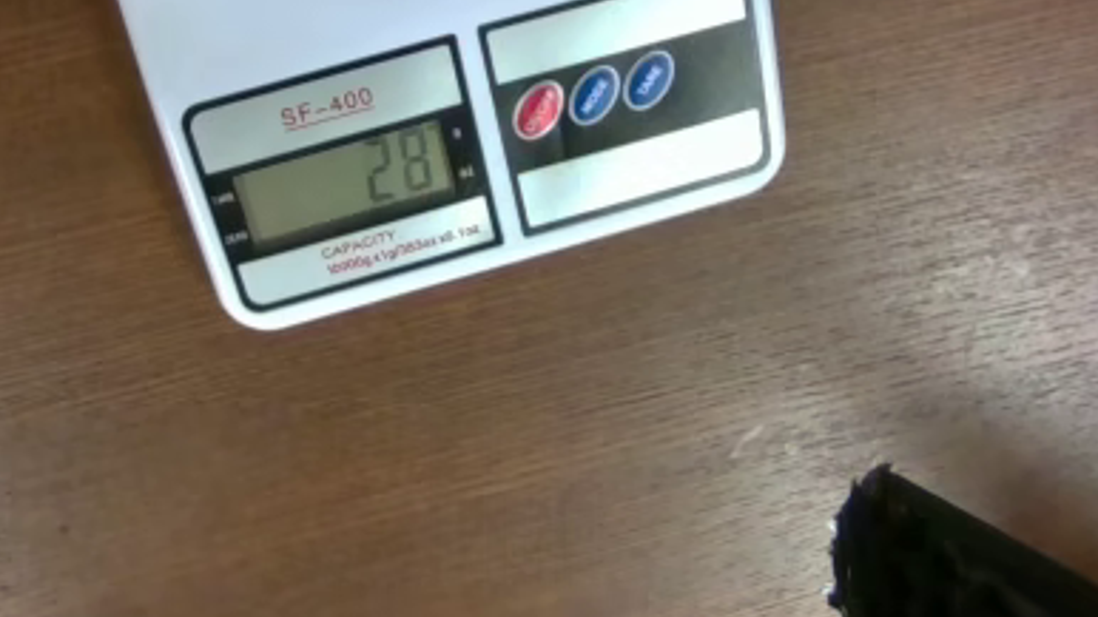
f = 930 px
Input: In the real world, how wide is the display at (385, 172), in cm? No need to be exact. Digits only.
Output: 2
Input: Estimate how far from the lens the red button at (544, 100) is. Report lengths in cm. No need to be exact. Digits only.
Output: 23
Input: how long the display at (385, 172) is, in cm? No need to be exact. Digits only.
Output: 5
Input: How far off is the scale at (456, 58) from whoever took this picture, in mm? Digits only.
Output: 223
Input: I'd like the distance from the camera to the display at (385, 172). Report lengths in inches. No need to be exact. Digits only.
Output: 9
